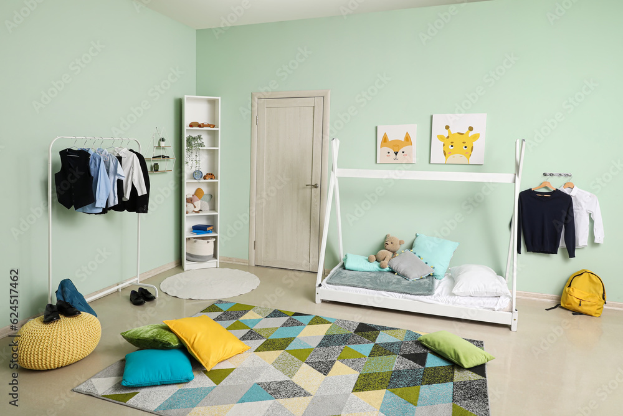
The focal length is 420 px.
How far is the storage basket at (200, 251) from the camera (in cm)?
485.5
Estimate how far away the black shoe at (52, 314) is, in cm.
262.1
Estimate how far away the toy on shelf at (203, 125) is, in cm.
475.8
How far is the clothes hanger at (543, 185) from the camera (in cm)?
390.6
